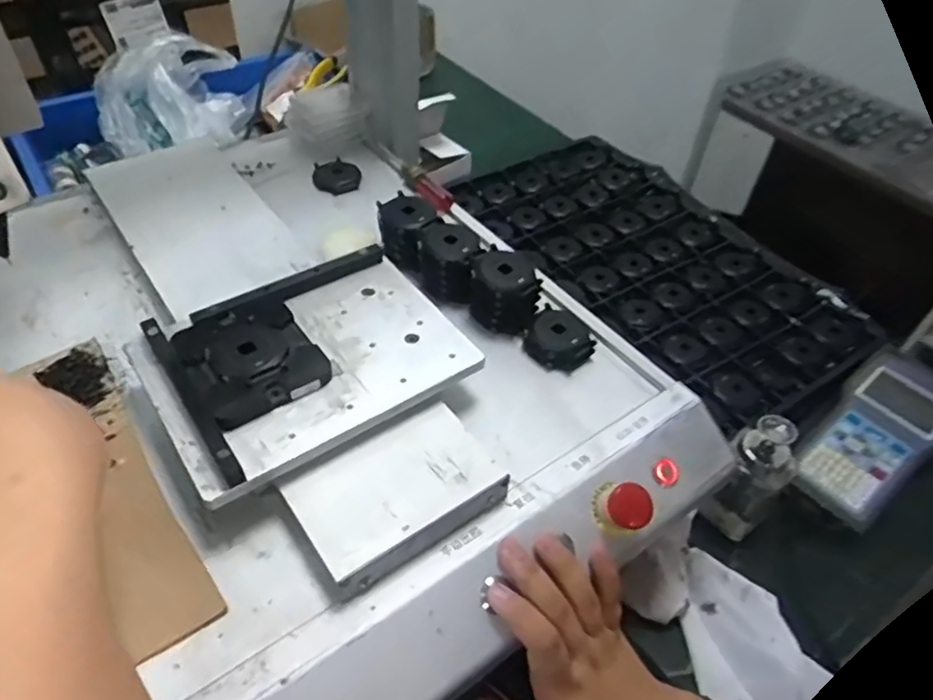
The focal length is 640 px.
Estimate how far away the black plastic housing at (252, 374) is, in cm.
42.2
